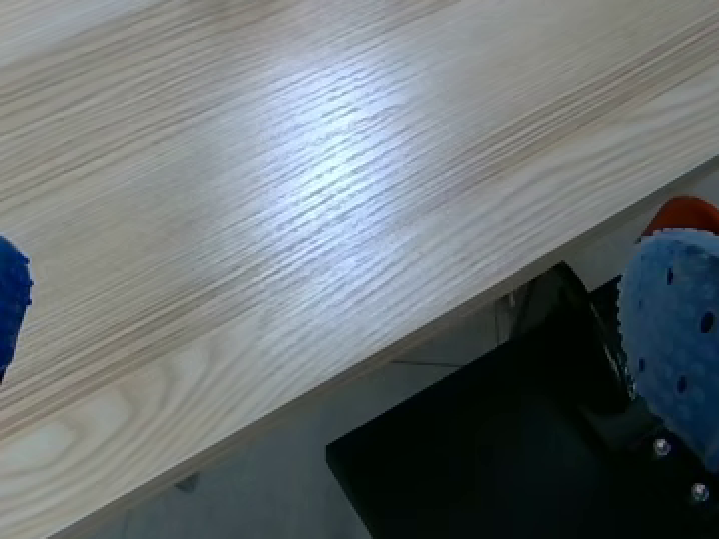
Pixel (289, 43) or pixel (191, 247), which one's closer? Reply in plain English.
Pixel (191, 247) is the nearer one.

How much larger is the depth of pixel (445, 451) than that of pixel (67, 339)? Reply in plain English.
My estimate is 22.9 cm.

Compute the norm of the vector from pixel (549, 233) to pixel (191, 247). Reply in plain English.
That's roughly 13.4 cm.

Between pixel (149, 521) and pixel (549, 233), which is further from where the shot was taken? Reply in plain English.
It would be pixel (149, 521).

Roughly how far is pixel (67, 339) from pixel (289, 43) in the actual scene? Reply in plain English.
Just about 16.2 cm.

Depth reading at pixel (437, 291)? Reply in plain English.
It's roughly 28.8 cm from the lens.

